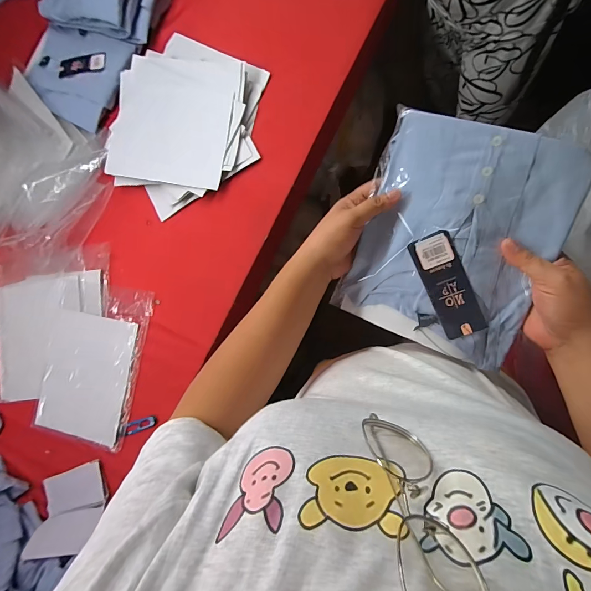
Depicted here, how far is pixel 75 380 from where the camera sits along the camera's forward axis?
0.76 metres

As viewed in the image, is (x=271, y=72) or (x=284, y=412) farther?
(x=271, y=72)

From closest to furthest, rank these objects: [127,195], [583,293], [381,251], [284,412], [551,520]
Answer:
[551,520] → [284,412] → [583,293] → [381,251] → [127,195]

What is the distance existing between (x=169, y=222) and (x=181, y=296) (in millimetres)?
161

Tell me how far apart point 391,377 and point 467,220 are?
0.624 feet

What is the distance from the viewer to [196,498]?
22.3cm

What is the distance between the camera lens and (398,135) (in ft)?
1.21

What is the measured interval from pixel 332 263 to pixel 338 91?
0.46m

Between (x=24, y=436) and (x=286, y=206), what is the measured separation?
802 mm

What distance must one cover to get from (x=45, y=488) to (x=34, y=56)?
1009mm

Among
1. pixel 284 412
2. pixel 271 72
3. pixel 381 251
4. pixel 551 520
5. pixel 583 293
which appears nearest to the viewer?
pixel 551 520

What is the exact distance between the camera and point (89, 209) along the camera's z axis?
2.501ft

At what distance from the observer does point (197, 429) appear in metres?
0.34

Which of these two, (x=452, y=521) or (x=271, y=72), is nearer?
(x=452, y=521)

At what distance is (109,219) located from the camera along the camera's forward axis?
75.2 cm

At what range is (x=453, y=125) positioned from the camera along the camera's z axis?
335mm

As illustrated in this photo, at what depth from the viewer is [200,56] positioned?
2.258 feet

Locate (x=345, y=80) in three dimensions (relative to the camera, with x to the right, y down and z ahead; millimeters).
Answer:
(105, -442, 629)

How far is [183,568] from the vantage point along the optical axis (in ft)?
0.63

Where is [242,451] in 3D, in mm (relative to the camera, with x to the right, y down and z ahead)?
(-36, 111, 245)

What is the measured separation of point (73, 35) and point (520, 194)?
3.364 ft

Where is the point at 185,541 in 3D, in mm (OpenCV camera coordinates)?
(-61, 139, 201)
